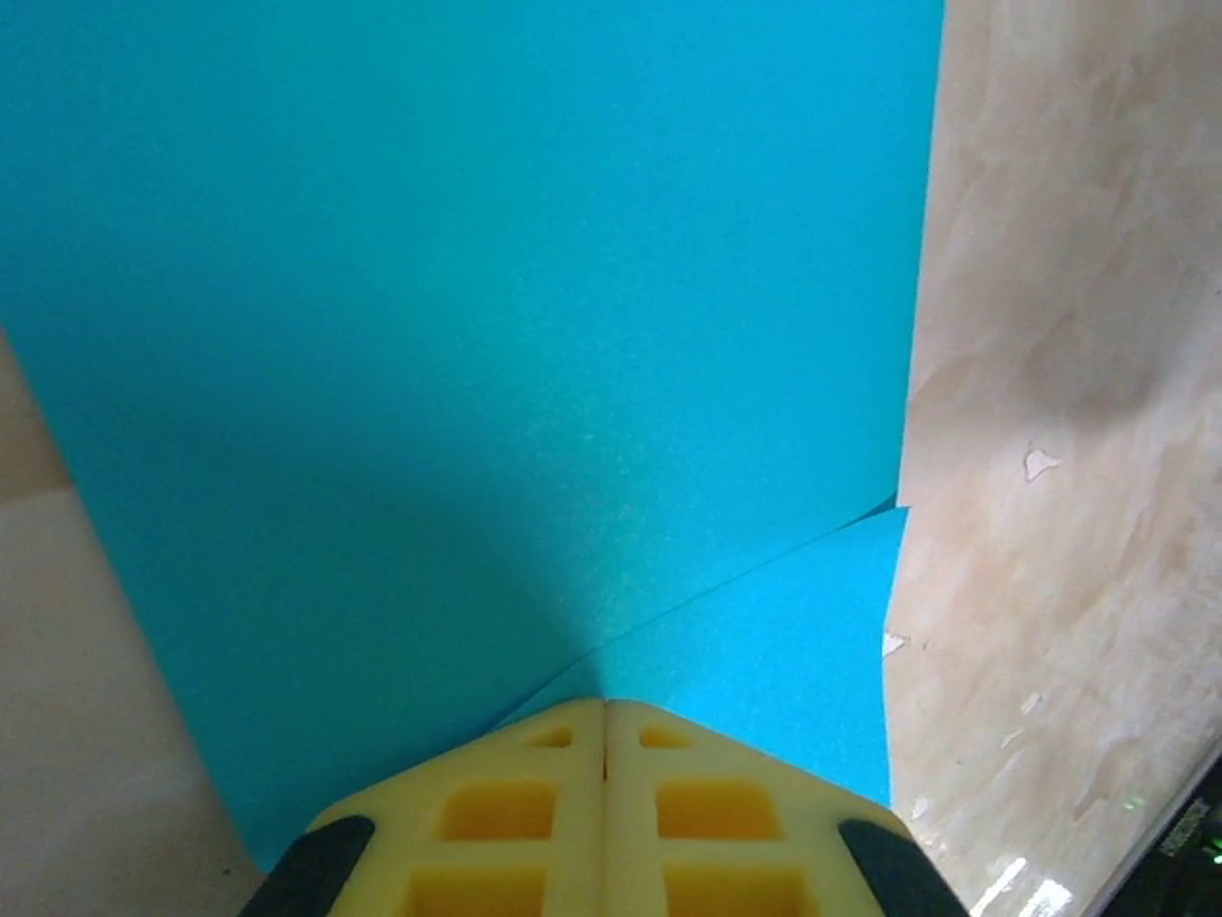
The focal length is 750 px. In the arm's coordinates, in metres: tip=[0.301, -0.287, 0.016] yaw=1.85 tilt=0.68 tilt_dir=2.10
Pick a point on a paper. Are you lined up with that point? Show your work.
Paper: pixel (478, 287)
Spot straight below the gripper: (593, 729)
Error right in the picture ≈ -0.014 m
Error up in the picture ≈ 0.055 m
Picture right, in the arm's axes = (cos(yaw), sin(yaw)) = (cos(1.85), sin(1.85)) = (-0.276, 0.961)
Picture up, in the arm's axes = (-sin(yaw), cos(yaw)) = (-0.961, -0.276)
Move = error right * picture right + error up * picture up = -0.014 * (-0.276, 0.961) + 0.055 * (-0.961, -0.276) = (-0.049, -0.029) m
Target = tip + move = (0.301, -0.287) + (-0.049, -0.029) = (0.252, -0.316) m
Distance to move = sqrt((-0.049)^2 + (-0.029)^2) = 0.057 m
Lined up (within 0.02 m)? 0.057 >= 0.02, so no
